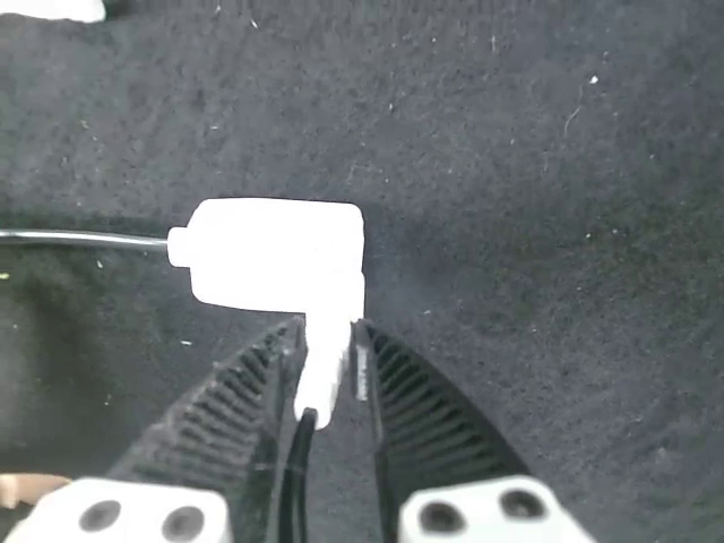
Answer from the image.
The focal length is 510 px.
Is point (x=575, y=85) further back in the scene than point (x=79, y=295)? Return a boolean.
false
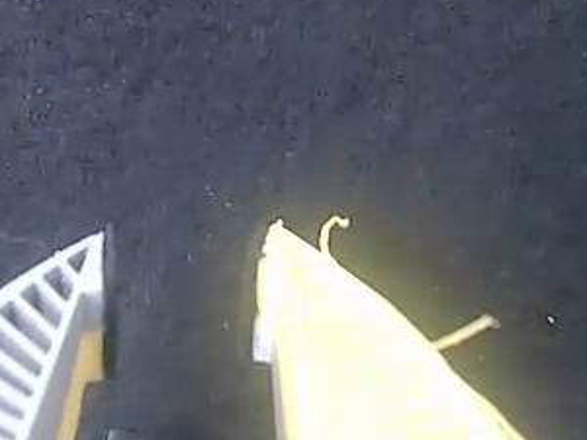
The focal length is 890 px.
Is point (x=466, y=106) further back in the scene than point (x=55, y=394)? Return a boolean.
true
